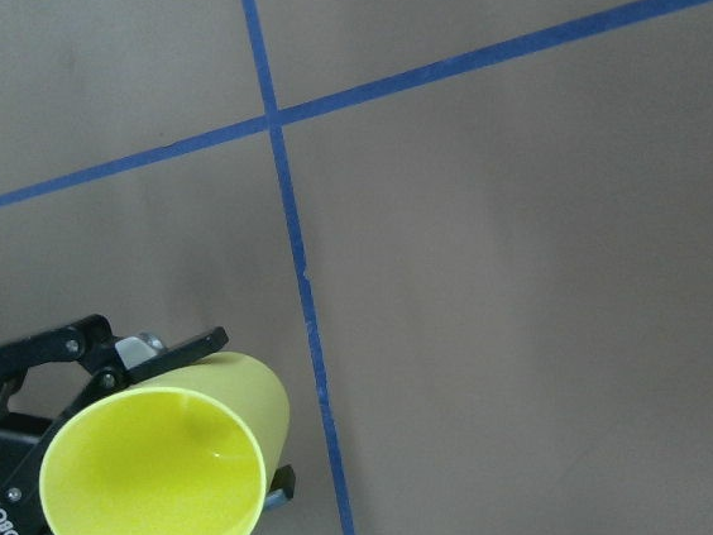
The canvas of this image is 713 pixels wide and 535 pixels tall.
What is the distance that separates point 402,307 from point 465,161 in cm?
9.7

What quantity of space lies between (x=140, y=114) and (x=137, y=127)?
1.0cm

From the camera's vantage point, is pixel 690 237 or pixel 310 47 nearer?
pixel 690 237

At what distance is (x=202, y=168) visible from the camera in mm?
419

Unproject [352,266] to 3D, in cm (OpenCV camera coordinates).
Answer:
(-0.3, -0.1, 37.5)

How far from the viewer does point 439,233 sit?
34.5cm

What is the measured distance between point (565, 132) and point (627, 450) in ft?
0.577

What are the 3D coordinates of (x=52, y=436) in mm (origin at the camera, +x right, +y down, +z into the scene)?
(-118, 66, 230)

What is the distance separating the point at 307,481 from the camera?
0.416 metres

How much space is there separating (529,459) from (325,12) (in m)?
0.296

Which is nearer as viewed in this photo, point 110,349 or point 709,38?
point 110,349

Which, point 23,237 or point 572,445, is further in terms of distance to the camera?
point 23,237

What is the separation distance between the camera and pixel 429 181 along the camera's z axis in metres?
0.343

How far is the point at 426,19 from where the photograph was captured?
1.084ft

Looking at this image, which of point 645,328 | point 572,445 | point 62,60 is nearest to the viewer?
point 645,328

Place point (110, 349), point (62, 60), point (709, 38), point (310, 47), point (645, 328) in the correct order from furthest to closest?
point (62, 60)
point (310, 47)
point (645, 328)
point (709, 38)
point (110, 349)

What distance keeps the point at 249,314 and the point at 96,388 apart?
18.6cm

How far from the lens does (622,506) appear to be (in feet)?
1.044

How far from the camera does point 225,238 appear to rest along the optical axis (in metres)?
0.418

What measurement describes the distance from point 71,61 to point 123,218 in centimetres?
12.9

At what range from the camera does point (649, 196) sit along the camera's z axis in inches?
11.45

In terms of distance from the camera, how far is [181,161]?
42.7cm

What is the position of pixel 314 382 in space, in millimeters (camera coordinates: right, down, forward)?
(-29, 79, 401)
